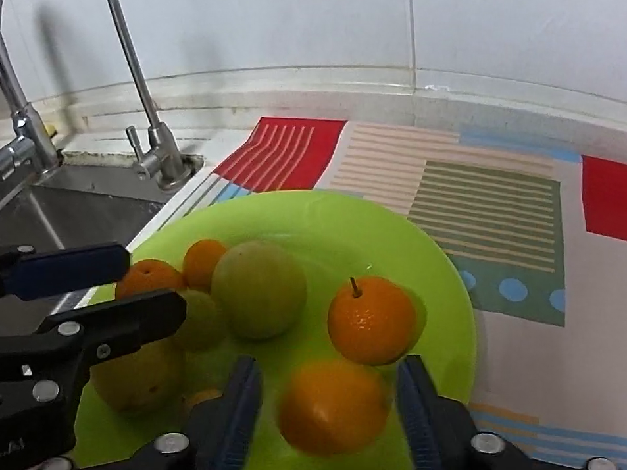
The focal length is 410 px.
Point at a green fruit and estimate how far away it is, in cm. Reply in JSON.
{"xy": [258, 283], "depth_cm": 18.6}
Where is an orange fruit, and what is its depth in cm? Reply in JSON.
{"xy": [335, 405], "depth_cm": 14.4}
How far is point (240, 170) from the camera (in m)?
0.321
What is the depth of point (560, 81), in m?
0.266
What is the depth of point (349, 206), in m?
0.253
